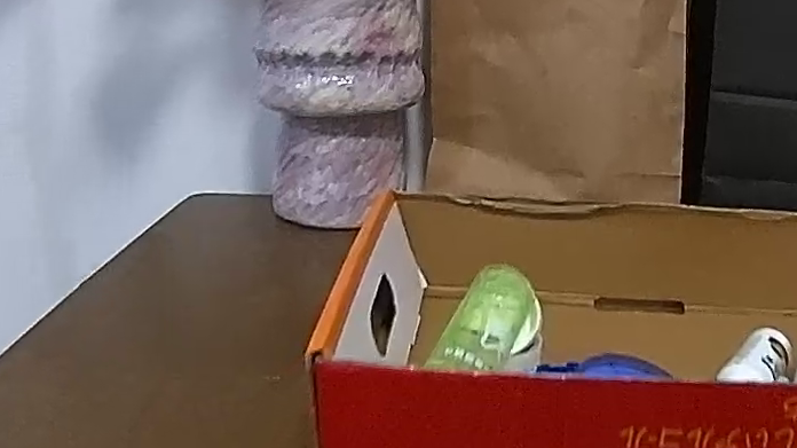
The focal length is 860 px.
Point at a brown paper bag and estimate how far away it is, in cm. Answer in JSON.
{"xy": [557, 52], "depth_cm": 63.8}
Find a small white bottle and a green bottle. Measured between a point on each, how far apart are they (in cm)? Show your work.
Small white bottle: at (757, 355), depth ≈ 41.0 cm
Green bottle: at (486, 321), depth ≈ 38.9 cm
Gap in the image plane ≈ 14.1 cm
Depth gap = 41.0 - 38.9 = 2.1 cm
Straight-line distance = √(gap in the image plane² + depth gap²) = √(14.1² + 2.1²) = 14.3 cm
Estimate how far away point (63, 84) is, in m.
0.76
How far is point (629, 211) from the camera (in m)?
0.51
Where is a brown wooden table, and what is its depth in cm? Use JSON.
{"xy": [165, 350], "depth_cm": 47.3}
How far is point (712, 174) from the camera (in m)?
0.61
